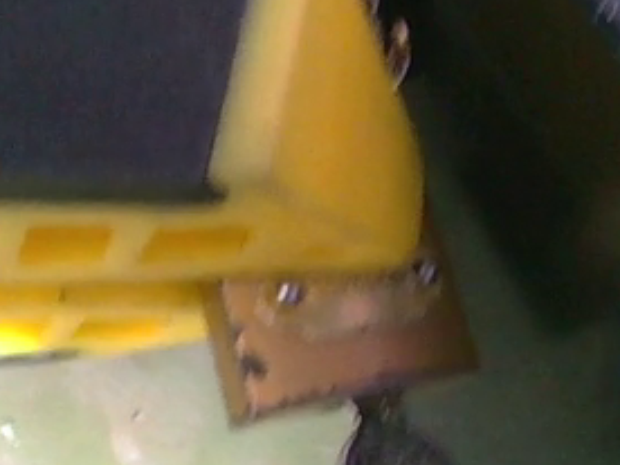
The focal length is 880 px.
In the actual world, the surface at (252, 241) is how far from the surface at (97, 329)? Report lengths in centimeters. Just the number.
3.1
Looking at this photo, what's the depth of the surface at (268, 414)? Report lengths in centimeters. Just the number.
9.0
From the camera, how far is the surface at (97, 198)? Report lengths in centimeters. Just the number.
6.2
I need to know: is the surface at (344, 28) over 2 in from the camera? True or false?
true
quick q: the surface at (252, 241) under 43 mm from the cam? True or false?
false
